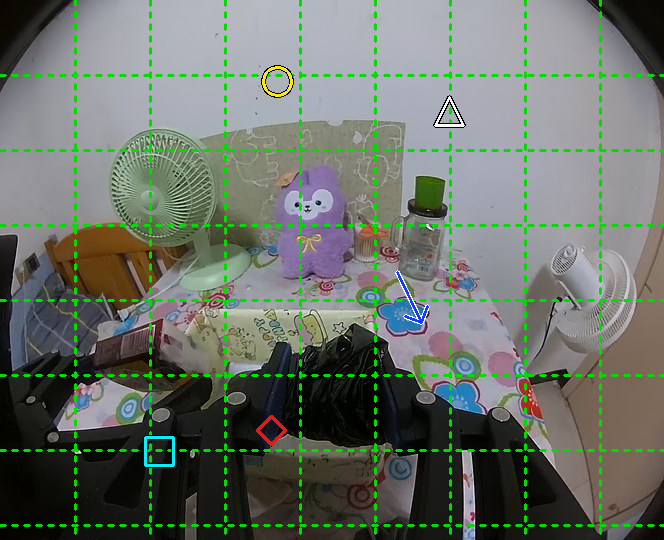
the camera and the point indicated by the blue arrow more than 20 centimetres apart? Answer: yes
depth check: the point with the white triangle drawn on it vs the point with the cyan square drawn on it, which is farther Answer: the point with the white triangle drawn on it
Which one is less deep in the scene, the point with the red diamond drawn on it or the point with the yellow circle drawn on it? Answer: the point with the red diamond drawn on it
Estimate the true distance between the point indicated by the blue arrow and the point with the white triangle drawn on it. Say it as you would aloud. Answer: forty-two centimetres
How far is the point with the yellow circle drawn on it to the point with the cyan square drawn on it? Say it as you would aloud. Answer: fifty-seven centimetres
